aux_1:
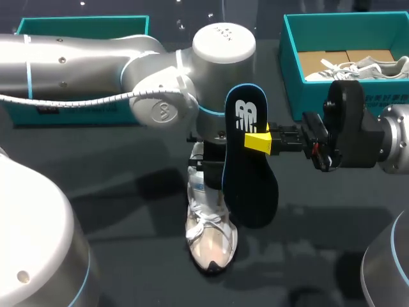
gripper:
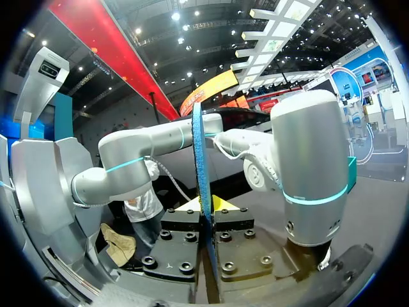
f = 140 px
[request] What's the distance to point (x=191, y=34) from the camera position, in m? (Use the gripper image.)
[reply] 3.93 metres
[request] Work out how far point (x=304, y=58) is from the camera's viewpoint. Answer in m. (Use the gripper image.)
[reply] 5.35 metres
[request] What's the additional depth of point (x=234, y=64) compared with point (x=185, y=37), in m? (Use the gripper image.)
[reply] 2.11 metres
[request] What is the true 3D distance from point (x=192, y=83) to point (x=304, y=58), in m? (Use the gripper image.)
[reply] 7.21 metres
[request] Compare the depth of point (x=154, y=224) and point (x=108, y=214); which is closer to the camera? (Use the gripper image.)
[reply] point (x=154, y=224)
